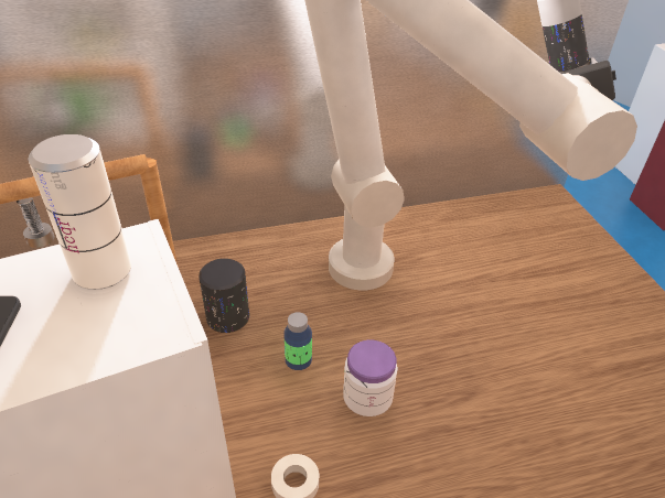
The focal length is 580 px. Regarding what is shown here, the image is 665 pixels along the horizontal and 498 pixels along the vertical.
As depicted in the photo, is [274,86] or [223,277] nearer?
[223,277]

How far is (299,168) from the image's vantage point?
3.701 ft

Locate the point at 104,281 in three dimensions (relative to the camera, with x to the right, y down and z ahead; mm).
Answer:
(-204, 29, 521)

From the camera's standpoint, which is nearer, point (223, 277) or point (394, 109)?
point (223, 277)

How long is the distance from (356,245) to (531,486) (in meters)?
0.466

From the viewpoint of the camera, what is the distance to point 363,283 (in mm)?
1052

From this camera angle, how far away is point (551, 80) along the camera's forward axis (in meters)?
0.686

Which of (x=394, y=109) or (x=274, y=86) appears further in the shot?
(x=394, y=109)

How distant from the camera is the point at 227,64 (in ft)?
3.149

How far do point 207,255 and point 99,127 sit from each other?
1.000ft

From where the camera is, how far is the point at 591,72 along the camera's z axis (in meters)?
0.817

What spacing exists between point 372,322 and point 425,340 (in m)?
0.096

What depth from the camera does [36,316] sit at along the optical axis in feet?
1.651

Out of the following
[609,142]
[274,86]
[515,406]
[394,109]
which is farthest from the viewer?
[394,109]

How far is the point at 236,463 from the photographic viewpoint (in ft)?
2.646

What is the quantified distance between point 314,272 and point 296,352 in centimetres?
23.4

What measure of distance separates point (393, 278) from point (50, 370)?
0.720 metres

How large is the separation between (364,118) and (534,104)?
25.4cm

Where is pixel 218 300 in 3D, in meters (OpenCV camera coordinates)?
(-0.181, 0.082, 0.927)

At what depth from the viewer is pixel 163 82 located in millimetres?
951

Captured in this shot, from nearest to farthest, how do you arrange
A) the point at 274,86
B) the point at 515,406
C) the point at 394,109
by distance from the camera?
the point at 515,406
the point at 274,86
the point at 394,109

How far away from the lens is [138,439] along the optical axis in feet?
1.715

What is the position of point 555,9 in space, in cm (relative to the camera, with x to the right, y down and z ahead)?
(34.4, -37.0, 90.3)
